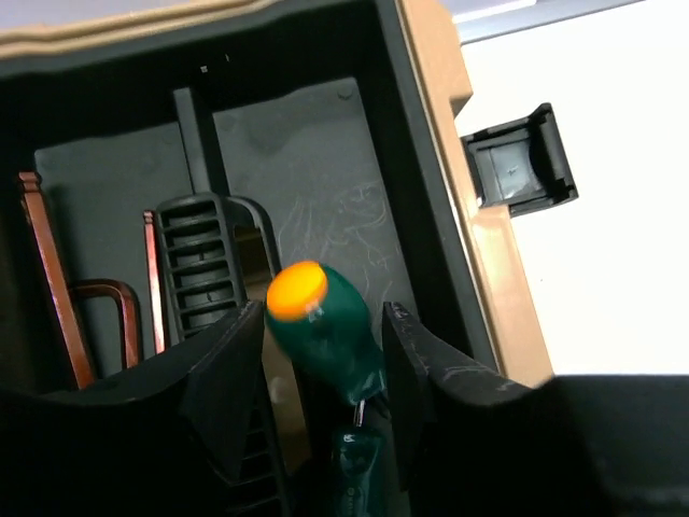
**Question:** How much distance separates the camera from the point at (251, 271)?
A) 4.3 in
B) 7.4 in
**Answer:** B)

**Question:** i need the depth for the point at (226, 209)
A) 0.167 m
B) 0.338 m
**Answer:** A)

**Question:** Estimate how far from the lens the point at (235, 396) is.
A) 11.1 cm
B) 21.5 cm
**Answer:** A)

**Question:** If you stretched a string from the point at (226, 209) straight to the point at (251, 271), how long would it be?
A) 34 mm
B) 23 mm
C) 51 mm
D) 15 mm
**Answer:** A)

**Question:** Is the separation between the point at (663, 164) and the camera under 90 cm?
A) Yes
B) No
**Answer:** A)

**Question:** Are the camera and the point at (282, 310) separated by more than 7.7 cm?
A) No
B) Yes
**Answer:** B)

